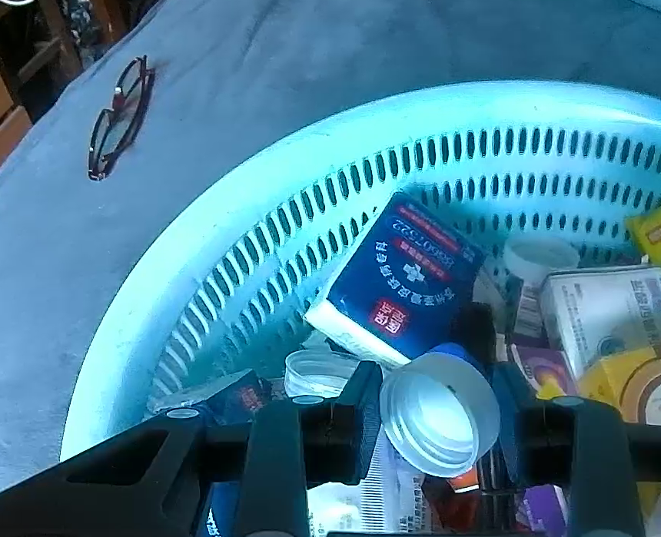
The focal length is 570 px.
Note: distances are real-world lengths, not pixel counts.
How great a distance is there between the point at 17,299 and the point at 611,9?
0.629 metres

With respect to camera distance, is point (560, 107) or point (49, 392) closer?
point (560, 107)

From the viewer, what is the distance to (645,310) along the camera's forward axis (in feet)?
0.804

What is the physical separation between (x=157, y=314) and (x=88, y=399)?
0.043 meters

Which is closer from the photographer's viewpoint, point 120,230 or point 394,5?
point 120,230

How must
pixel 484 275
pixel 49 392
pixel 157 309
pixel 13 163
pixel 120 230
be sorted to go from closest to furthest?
pixel 157 309
pixel 484 275
pixel 49 392
pixel 120 230
pixel 13 163

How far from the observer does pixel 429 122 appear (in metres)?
0.281

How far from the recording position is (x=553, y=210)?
0.313m

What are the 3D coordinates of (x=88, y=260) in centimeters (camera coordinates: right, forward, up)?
(-17.9, 39.9, 0.4)

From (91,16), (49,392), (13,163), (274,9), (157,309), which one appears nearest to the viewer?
(157,309)

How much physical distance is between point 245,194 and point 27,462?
226 millimetres

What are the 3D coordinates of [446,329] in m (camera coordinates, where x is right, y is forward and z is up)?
(0.049, 0.243, -0.026)

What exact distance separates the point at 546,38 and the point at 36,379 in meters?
0.520

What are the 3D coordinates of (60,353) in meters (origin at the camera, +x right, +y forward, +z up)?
(-0.182, 0.353, -0.057)

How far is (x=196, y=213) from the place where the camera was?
0.232 m

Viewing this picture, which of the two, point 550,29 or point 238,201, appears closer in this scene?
point 238,201

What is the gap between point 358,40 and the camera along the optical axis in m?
0.522

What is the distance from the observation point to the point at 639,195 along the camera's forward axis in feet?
0.953

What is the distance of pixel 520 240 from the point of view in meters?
0.307

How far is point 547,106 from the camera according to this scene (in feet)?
0.933

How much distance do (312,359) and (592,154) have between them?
18.9 cm

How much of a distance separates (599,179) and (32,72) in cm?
132.6

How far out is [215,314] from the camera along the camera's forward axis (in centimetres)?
23.4
